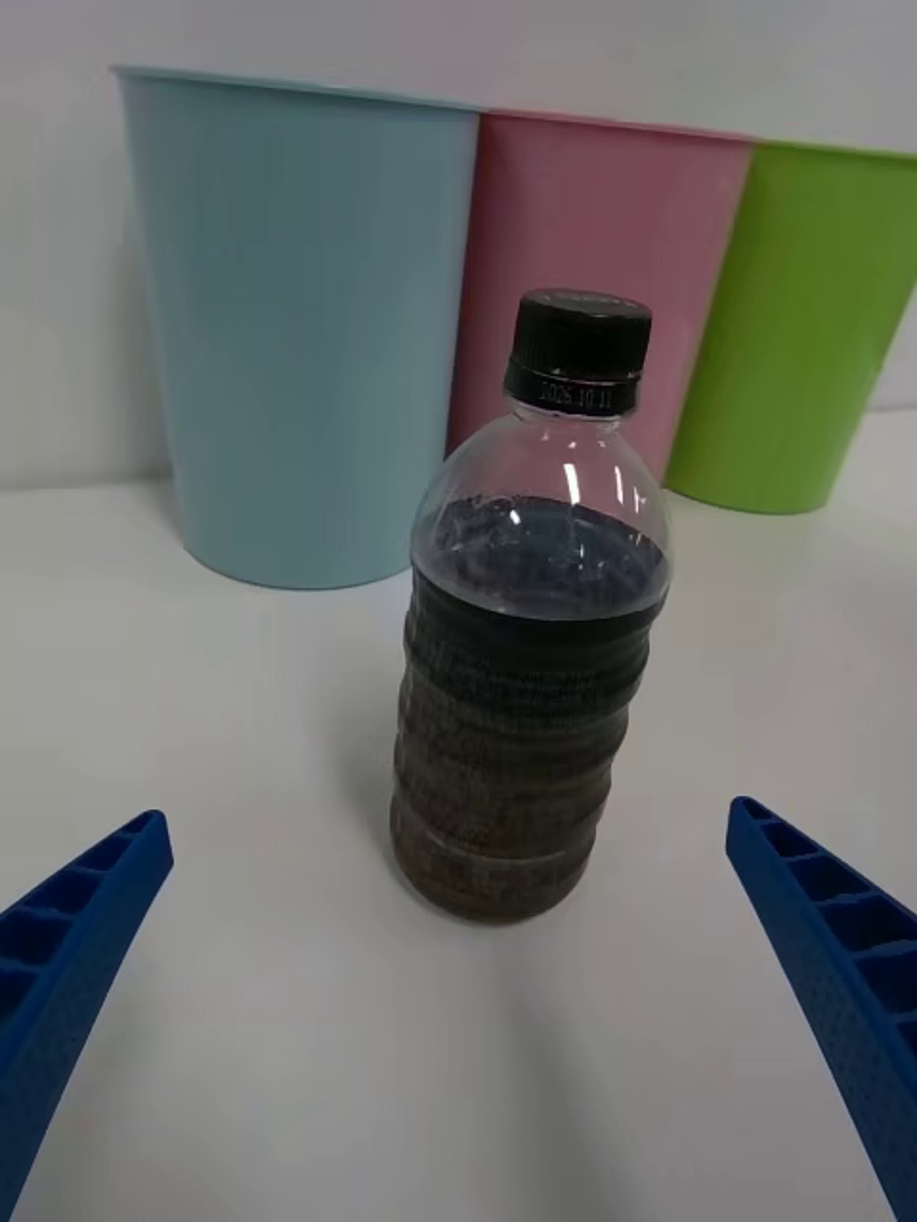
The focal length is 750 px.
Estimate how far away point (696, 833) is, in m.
0.279
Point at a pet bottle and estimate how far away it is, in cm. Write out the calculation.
Location: (530, 631)
Edge pixels: (412, 598), (656, 618)
Span in the image = sqrt((656 - 412)^2 + (618 - 598)^2) = 245 px
Physical span ≈ 6.3 cm
Distance from the camera = focal length * physical span / span in the image = 750 * 6.3 / 245 = 19.3 cm
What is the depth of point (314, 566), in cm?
39.4
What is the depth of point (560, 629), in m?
0.179
